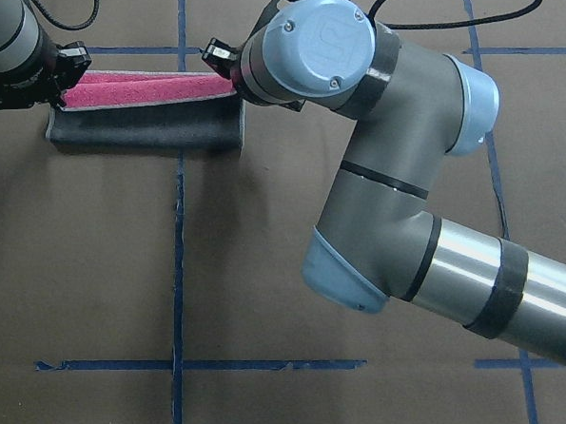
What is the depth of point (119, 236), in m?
0.81
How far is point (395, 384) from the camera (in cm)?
75.5
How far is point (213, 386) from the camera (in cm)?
74.3
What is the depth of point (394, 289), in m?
0.53
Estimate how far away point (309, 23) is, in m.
0.49
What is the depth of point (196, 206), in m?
0.82
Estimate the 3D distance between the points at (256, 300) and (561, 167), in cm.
42.5
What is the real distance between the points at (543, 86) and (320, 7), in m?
0.54
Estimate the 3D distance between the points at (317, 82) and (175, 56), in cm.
42.6
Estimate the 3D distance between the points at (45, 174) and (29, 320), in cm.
17.7
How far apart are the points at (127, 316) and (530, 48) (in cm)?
63.8
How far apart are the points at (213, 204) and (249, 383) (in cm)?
21.0
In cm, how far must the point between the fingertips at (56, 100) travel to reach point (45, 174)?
9.5
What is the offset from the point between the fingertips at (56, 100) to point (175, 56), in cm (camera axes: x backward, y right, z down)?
-7.8, 14.4, -6.2
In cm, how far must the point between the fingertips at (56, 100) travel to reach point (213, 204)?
23.2
